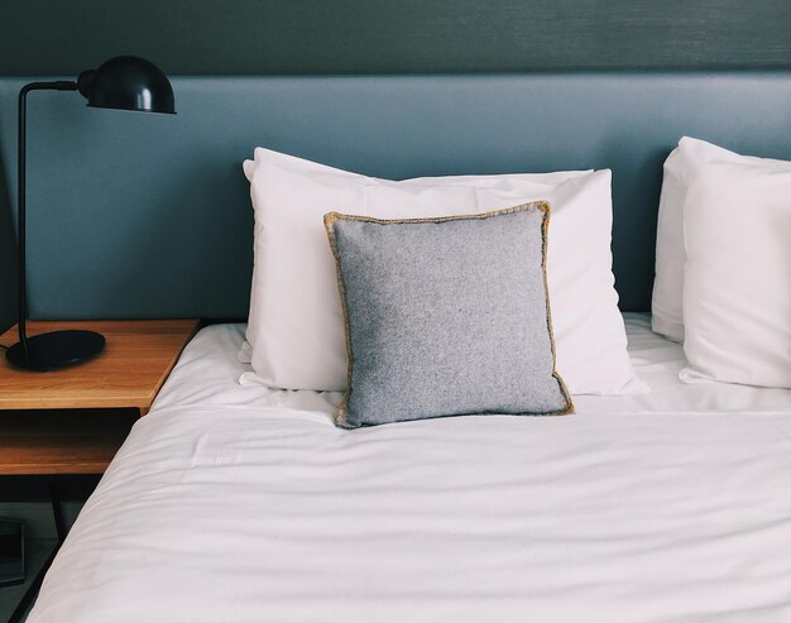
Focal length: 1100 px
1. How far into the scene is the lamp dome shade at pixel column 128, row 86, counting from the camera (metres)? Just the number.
2.02
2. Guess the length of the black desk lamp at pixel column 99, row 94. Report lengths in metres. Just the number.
0.60
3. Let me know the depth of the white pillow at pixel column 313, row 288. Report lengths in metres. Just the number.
2.09
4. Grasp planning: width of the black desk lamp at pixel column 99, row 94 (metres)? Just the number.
0.30
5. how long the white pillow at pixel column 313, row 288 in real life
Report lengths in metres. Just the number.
0.68
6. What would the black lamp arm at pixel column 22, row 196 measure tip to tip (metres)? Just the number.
0.51
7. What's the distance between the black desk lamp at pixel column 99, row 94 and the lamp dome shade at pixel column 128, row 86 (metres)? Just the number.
0.06
